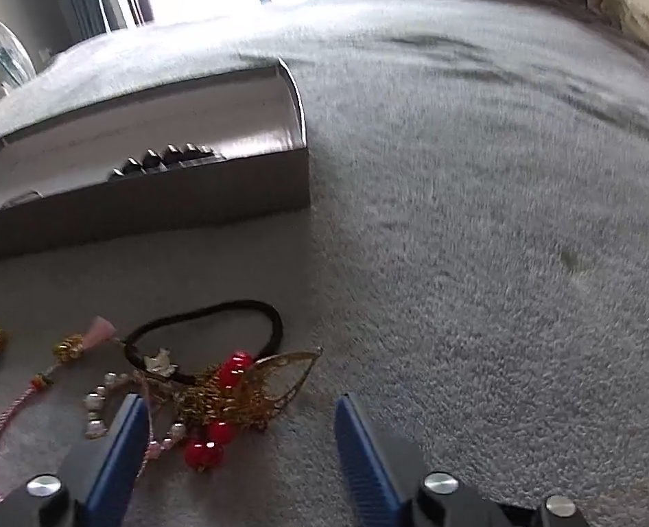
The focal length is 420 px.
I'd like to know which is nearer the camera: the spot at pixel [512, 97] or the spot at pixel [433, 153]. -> spot at pixel [433, 153]
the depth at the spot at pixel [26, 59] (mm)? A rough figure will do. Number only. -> 1385
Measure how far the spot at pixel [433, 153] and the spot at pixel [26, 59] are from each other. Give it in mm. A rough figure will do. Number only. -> 1971
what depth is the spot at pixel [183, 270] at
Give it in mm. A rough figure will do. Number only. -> 188
